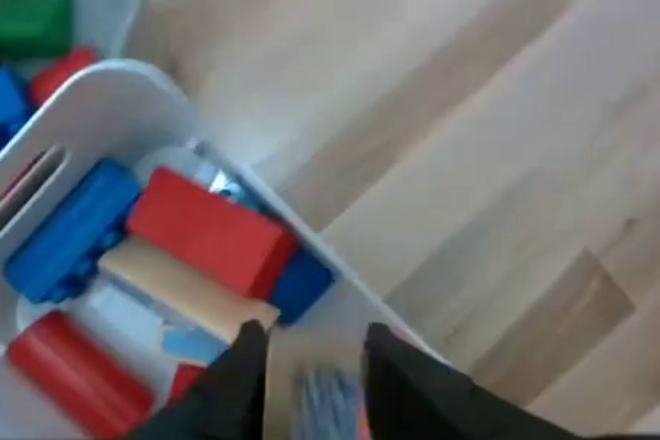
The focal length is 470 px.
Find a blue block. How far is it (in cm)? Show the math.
Position in the image: (50, 270)
Endpoints: (26, 296), (133, 180)
Apparent size = sqrt((133 - 26)^2 + (296 - 180)^2) = 158 px
Real size: about 6.5 cm
Distance from the camera = focal length * real size / apparent size = 470 * 6.5 / 158 = 19.3 cm
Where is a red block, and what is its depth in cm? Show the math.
Position in the image: (211, 232)
Endpoints: (140, 198), (282, 269)
Apparent size = sqrt((282 - 140)^2 + (269 - 198)^2) = 159 px
Real size: about 6.3 cm
Distance from the camera = focal length * real size / apparent size = 470 * 6.3 / 159 = 18.6 cm
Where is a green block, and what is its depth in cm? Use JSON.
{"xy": [24, 28], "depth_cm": 19.3}
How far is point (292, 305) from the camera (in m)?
0.201
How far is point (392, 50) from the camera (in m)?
0.220
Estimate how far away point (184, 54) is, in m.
0.220
